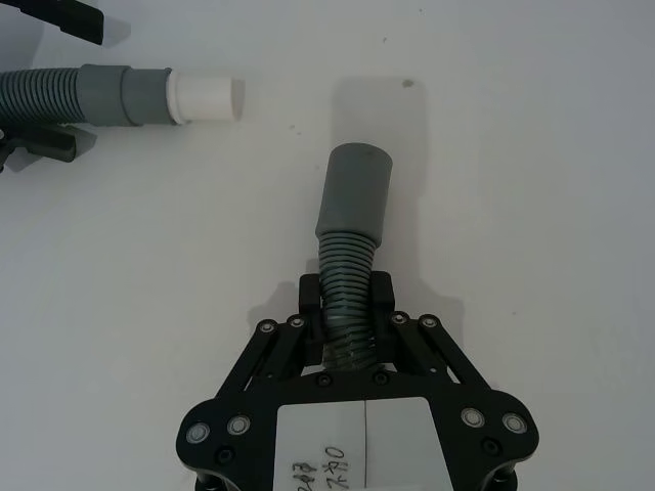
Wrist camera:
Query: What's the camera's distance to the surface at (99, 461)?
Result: ~17.5 centimetres
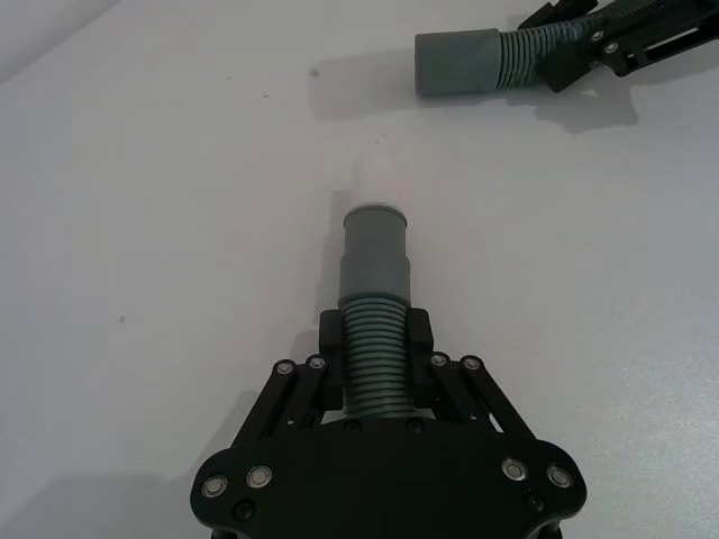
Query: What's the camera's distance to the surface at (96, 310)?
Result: ~20.4 centimetres
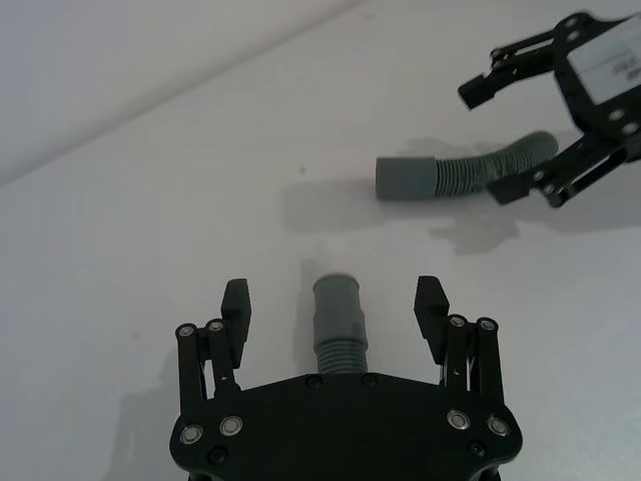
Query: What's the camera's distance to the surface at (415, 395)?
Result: ~10.7 centimetres
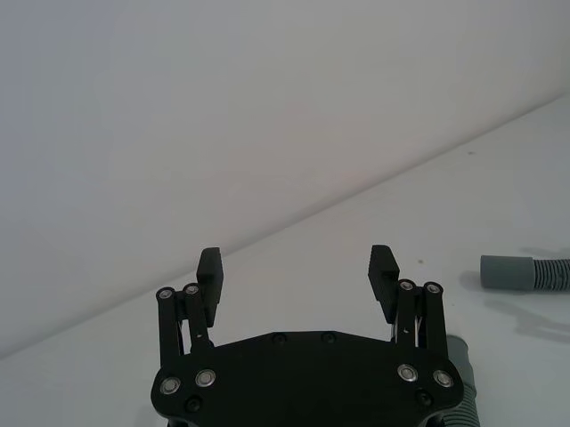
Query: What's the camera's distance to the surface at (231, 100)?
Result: ~43.2 centimetres
